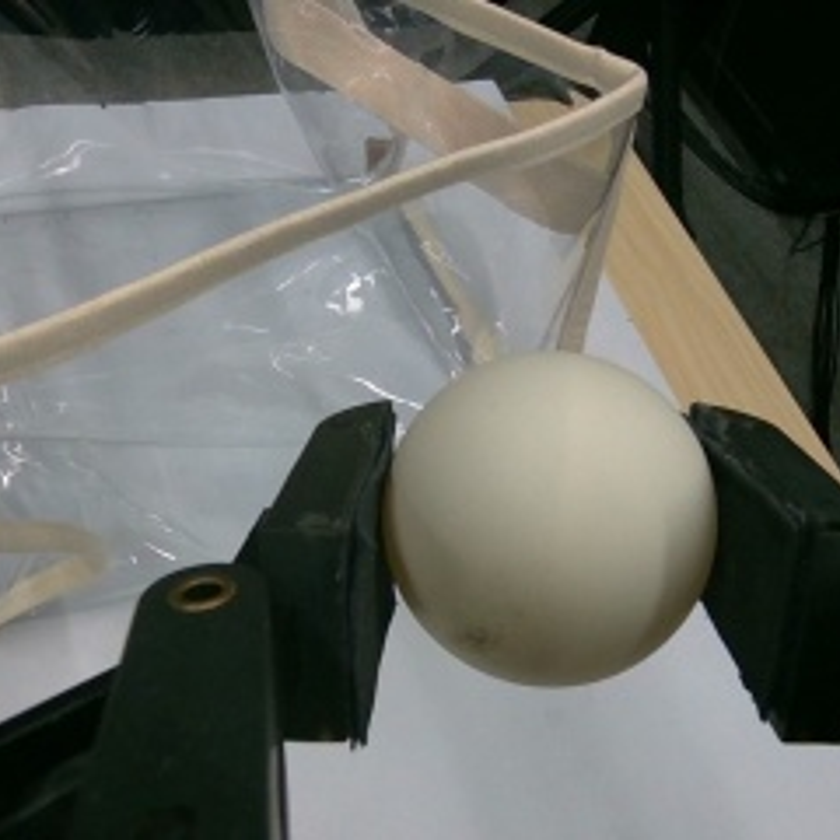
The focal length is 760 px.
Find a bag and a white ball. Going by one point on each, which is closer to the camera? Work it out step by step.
Bag: pixel (197, 229), depth ≈ 39.1 cm
White ball: pixel (547, 519), depth ≈ 7.8 cm
Compare the depths: 7.8 < 39.1
Closer: white ball
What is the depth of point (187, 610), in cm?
6.6
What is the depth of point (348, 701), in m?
0.074
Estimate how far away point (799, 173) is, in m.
1.457
